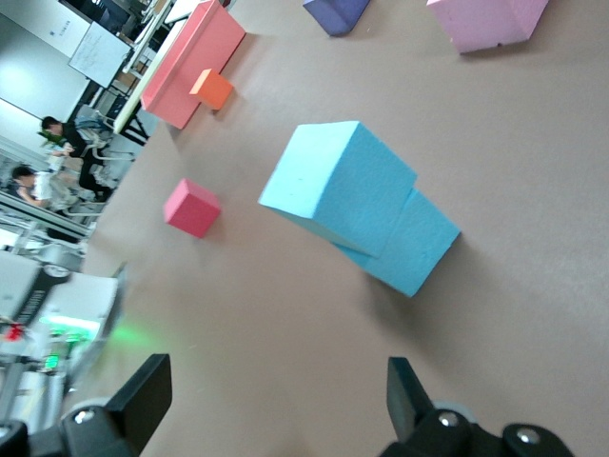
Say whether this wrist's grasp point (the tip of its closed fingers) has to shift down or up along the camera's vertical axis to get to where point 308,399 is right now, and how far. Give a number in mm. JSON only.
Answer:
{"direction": "down", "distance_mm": 78}

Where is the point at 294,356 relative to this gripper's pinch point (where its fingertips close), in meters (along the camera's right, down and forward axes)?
(0.000, 0.054, 0.168)

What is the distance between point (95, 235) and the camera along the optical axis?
1.276m

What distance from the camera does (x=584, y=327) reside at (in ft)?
0.616

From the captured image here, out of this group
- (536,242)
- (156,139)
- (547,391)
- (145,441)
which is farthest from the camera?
(156,139)

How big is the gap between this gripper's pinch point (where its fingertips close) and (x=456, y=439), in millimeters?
85

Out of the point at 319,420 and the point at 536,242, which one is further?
the point at 319,420

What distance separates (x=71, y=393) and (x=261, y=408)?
2.015 ft

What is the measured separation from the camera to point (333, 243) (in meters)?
0.257

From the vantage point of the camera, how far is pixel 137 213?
97.2 centimetres

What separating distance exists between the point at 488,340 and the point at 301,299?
18.1cm

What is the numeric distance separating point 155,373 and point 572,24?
1.158 feet

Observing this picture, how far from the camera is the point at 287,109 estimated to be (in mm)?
572

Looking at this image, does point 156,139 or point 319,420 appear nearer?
point 319,420

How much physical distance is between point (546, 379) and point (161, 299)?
559 millimetres

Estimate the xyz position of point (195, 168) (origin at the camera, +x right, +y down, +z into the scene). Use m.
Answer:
(-0.237, -0.132, 0.781)

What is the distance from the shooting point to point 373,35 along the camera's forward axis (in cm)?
47.7

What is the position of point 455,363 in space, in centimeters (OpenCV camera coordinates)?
(9.2, 8.3, 22.7)

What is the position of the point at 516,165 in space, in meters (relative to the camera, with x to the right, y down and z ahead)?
(0.146, -0.045, 0.255)

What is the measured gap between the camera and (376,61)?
0.445 m

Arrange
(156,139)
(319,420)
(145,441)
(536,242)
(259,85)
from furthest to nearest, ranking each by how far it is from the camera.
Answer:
(156,139) > (259,85) > (319,420) > (536,242) > (145,441)

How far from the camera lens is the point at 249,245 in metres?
0.477

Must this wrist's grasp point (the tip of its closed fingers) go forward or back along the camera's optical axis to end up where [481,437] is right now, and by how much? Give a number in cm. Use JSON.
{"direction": "back", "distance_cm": 6.1}

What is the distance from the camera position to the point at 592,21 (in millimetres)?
260

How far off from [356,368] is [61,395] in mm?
756

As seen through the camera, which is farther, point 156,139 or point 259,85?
point 156,139

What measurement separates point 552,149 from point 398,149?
0.135m
